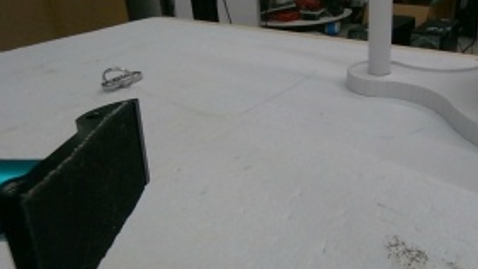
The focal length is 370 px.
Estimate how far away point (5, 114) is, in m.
0.34
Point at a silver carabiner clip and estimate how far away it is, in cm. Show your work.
Location: (128, 77)
Edge pixels: (103, 81), (138, 71)
Apparent span = sqrt((138 - 103)**2 + (81 - 71)**2) = 36 px
True span ~ 3.8 cm
Distance from the camera = focal length * true span / apparent span = 370 * 3.8 / 36 = 39.1 cm
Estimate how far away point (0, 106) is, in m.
0.36
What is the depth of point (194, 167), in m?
0.24
